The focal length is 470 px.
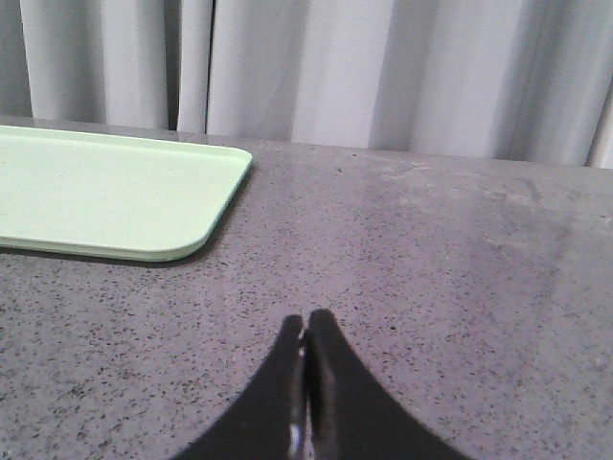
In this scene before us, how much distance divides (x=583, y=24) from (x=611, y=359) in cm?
48.8

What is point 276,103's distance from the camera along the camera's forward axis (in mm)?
655

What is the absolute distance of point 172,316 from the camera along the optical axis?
270 millimetres

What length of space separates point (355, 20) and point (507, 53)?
19.4 cm

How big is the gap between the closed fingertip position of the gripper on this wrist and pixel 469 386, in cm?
15.2

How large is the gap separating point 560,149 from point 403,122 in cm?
21.7

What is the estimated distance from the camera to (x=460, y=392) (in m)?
0.232

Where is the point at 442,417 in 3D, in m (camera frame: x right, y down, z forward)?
(0.064, 0.090, 0.217)

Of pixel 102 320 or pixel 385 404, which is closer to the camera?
pixel 385 404

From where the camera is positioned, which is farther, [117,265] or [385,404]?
[117,265]

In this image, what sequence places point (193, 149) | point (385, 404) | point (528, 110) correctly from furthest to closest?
point (528, 110), point (193, 149), point (385, 404)

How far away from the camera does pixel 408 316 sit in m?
0.287

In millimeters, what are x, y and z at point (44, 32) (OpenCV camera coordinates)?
(-342, -246, 628)

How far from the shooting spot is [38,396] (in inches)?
8.28

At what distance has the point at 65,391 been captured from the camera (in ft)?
0.702

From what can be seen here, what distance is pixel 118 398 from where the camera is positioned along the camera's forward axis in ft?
0.698

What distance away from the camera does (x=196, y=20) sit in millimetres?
607

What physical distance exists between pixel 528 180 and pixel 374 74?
23.1cm

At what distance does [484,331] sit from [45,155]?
464 millimetres

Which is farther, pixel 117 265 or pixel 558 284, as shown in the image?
pixel 558 284

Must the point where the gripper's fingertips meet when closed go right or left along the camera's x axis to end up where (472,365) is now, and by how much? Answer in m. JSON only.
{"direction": "right", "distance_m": 0.086}

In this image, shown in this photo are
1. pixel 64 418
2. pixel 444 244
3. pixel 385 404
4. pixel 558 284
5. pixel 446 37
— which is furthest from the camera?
pixel 446 37

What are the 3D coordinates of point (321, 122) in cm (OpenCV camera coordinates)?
(2.5, -13.4, 65.4)

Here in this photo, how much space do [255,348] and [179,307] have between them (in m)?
0.058

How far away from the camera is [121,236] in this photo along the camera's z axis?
0.352 m

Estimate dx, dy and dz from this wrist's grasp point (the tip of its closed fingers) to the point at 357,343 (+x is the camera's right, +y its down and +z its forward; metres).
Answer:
(0.027, 0.037, 0.144)

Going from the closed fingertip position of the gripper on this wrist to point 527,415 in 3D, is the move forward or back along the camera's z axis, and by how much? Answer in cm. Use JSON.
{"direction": "forward", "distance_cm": 10.5}
